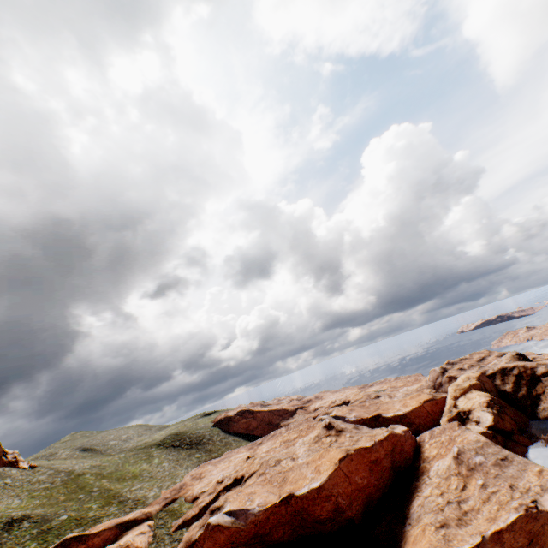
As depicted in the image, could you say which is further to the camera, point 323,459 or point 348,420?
point 348,420

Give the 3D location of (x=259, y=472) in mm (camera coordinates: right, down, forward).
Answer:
(-2572, 34024, 47031)

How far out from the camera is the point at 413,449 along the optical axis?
50.0 m

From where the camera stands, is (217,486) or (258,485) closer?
(258,485)

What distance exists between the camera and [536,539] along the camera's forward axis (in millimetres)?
25766

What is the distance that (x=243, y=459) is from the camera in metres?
57.7

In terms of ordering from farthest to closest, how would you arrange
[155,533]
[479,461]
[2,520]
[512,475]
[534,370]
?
1. [534,370]
2. [2,520]
3. [155,533]
4. [479,461]
5. [512,475]

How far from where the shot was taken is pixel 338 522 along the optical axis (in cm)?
3869

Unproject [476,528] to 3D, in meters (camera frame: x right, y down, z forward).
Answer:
(20.96, 26.37, 28.36)

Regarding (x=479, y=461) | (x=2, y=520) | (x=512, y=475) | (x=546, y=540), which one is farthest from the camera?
(x=2, y=520)

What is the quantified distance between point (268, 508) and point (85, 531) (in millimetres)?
32422

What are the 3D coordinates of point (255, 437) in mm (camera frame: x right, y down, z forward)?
(-5283, 46806, 78625)

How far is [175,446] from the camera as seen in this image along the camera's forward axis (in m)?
73.4

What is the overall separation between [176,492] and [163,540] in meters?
11.4

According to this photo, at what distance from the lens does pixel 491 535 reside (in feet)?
86.8

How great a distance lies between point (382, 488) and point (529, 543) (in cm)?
2050

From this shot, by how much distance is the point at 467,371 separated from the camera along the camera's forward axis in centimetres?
7450

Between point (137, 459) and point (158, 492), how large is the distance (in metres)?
19.7

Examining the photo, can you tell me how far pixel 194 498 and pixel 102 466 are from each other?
32.1m

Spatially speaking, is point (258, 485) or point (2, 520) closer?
point (258, 485)

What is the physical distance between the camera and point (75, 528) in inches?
1770

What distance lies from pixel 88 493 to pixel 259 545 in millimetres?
39592

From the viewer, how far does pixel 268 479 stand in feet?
148
